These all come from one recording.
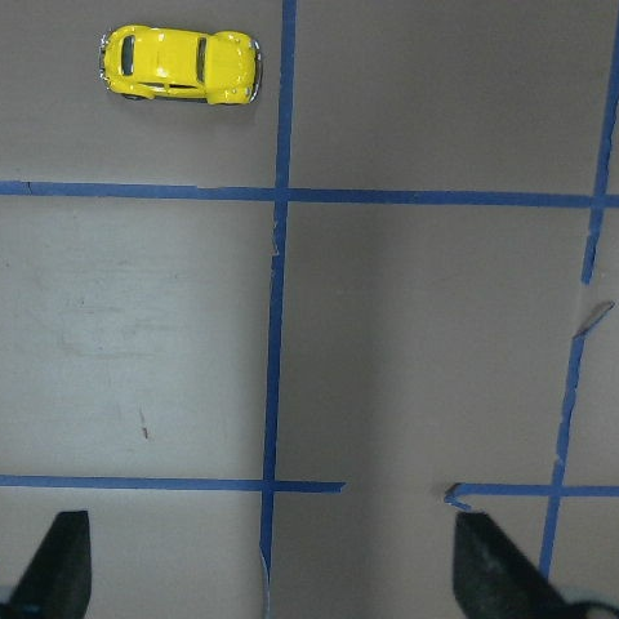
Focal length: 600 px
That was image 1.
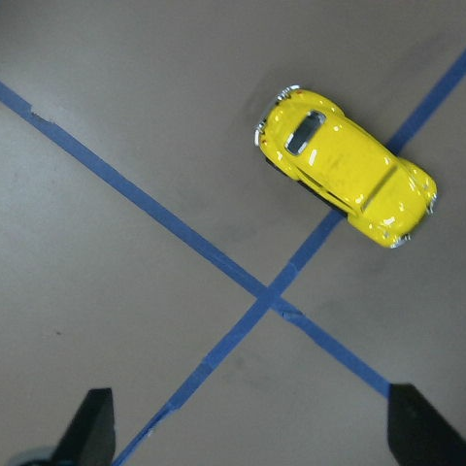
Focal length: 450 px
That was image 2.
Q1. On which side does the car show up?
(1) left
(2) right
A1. 2

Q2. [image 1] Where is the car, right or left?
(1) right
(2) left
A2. 2

